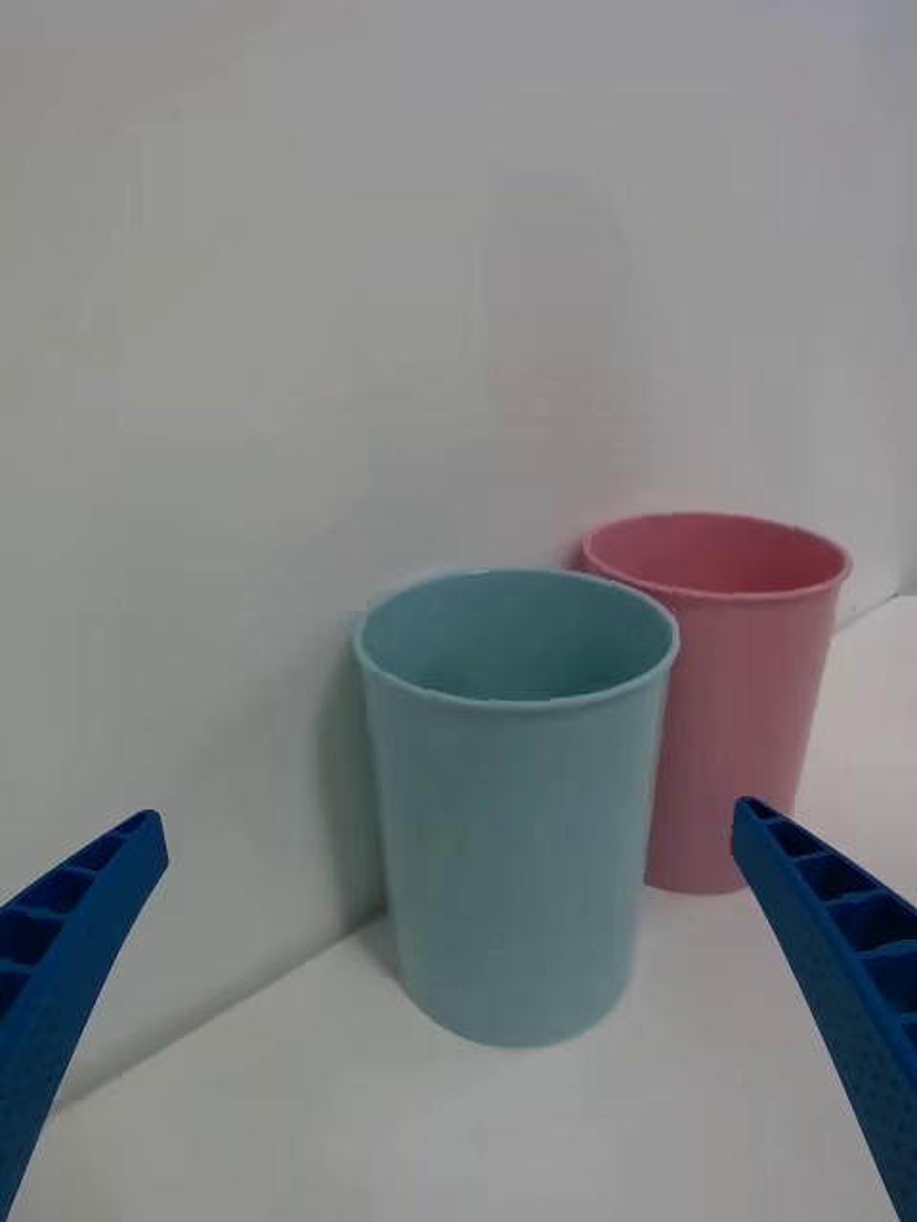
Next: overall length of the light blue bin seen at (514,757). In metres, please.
Estimated 0.265m.
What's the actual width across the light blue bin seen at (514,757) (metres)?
Roughly 0.140m.
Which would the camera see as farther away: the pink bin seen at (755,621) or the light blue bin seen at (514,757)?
That's the pink bin.
